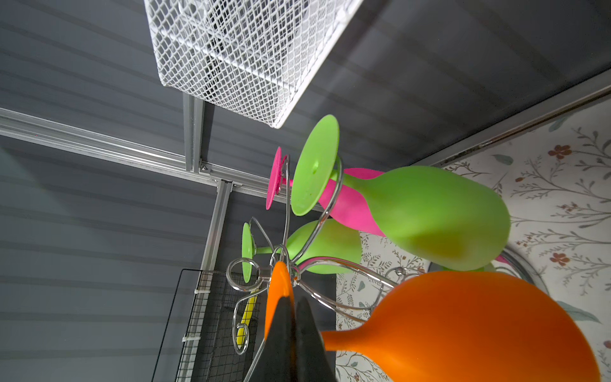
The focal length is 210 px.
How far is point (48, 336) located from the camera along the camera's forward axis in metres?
0.41

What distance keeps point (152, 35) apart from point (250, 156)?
408 millimetres

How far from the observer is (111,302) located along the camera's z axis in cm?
45.8

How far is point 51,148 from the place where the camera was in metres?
0.49

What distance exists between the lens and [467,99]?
0.33 m

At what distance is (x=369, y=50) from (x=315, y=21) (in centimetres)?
17.9

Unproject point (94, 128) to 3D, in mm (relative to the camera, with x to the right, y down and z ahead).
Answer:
(-462, -124, 493)

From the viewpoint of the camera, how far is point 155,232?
52.9cm

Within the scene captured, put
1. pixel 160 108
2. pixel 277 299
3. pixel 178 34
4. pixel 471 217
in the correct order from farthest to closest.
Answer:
pixel 160 108 → pixel 471 217 → pixel 178 34 → pixel 277 299

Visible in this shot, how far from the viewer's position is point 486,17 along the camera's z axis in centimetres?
23.0

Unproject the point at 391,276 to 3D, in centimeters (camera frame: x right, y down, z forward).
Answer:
(21.3, 18.4, 46.6)

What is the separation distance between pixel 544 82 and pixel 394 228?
0.33 meters

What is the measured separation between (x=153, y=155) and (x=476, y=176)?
701mm

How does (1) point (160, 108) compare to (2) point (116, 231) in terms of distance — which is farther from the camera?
(2) point (116, 231)

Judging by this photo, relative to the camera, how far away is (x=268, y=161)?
0.56 metres

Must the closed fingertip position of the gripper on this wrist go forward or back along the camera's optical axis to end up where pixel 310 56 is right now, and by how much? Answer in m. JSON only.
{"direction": "forward", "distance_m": 0.049}

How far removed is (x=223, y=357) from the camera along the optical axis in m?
0.47

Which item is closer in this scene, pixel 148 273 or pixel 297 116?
pixel 297 116

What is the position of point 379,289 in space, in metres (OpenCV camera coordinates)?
(0.195, 0.221, 0.489)

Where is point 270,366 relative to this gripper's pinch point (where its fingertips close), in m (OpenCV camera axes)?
(-0.005, -0.004, -0.036)

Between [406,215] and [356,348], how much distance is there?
0.10 m

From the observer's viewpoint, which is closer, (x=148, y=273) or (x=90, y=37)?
(x=90, y=37)

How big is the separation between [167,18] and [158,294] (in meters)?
0.55

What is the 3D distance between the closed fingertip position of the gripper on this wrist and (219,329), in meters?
0.52

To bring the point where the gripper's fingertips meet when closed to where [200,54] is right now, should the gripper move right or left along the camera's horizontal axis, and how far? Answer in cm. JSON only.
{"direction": "left", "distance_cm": 6.5}

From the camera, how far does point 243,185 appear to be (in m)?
0.63

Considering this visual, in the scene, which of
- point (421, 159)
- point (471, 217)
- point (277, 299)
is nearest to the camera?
point (277, 299)
